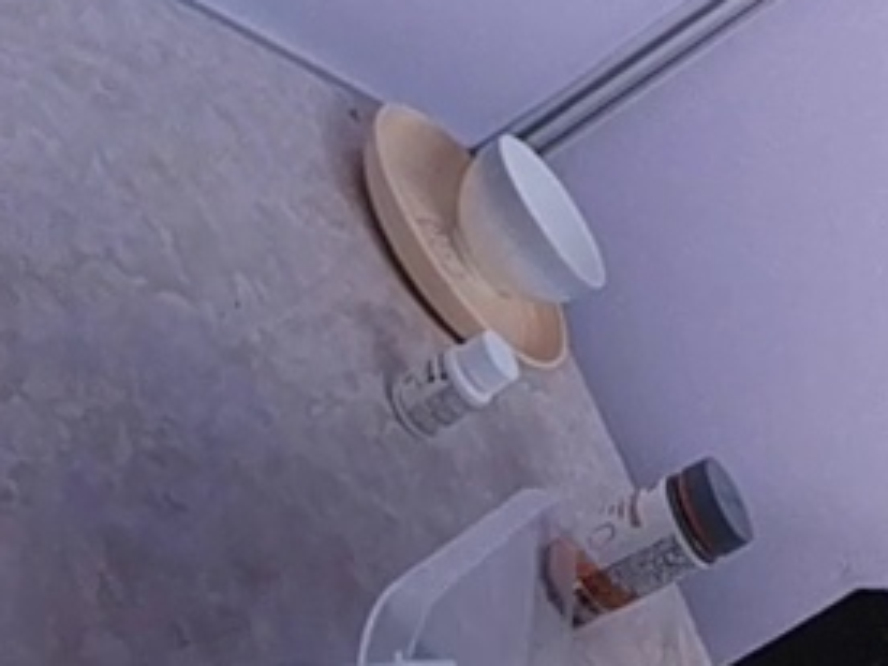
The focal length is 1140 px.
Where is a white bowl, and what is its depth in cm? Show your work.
Position in the image: (529, 242)
Edges: (477, 154), (565, 300)
Apparent span = sqrt((565 - 477)^2 + (300 - 154)^2) = 170 px
Physical span: about 11.0 cm
Depth = focal length * physical span / apparent span = 1140 * 11.0 / 170 = 73.8 cm
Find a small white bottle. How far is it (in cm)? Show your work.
Position in the image: (458, 381)
Edges: (398, 415), (514, 351)
Apparent span = sqrt((514 - 398)^2 + (415 - 351)^2) = 132 px
Physical span: about 6.6 cm
Depth = focal length * physical span / apparent span = 1140 * 6.6 / 132 = 57.0 cm
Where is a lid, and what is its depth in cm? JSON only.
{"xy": [709, 506], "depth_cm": 56.0}
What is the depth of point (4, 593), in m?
0.315
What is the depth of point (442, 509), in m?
0.556
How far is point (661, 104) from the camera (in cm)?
92.9
